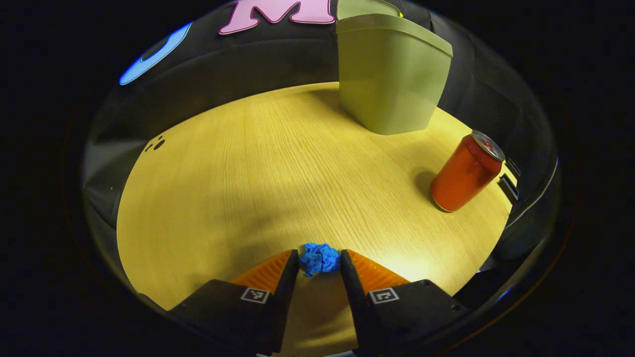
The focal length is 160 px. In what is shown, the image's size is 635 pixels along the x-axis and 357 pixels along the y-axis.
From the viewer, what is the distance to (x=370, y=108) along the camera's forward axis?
9.31 inches

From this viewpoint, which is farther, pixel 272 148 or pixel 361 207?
pixel 272 148

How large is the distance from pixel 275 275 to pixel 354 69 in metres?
0.34

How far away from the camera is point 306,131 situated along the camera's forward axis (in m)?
0.26

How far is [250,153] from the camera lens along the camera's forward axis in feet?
0.75

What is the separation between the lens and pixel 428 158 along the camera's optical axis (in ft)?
0.73

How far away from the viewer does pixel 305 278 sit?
11.9 cm

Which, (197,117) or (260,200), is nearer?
(260,200)

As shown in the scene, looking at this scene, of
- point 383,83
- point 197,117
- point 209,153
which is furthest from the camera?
point 197,117

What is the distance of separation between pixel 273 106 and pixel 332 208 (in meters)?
0.32

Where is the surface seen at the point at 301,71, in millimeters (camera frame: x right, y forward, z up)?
(-57, 408, 424)

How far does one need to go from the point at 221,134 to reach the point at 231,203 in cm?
20.1

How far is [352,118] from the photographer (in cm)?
29.6

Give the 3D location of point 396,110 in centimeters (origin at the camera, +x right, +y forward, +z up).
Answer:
(12.7, 21.5, 13.4)

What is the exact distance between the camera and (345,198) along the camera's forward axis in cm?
17.8

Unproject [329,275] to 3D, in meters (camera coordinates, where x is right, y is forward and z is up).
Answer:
(0.010, 0.121, -0.096)

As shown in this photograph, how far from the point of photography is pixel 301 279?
118 millimetres

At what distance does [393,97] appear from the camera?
0.638 feet

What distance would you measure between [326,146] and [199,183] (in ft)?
0.68

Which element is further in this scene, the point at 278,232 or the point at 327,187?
the point at 327,187

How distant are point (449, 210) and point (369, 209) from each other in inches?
4.63

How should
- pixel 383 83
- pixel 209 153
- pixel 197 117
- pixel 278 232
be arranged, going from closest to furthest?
pixel 278 232, pixel 383 83, pixel 209 153, pixel 197 117

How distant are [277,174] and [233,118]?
0.815 ft
